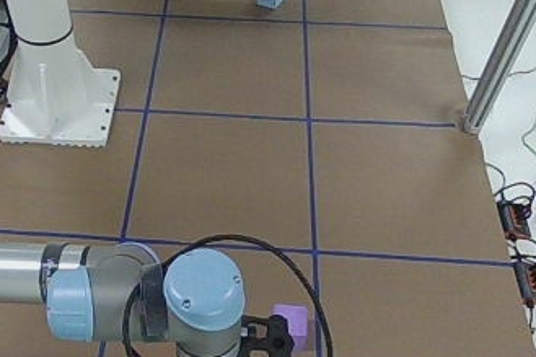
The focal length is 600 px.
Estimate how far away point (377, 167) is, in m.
1.37
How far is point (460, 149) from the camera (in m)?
1.40
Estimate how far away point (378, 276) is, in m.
1.20
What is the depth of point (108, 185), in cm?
134.3
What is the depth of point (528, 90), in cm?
168.9
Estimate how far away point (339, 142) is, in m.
1.41
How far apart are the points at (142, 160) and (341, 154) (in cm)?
46.1
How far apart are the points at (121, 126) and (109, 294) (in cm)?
93.8
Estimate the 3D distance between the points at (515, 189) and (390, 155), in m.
0.34
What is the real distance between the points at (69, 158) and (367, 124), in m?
0.71
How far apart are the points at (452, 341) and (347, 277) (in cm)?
22.4
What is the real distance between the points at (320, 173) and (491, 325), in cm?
47.7
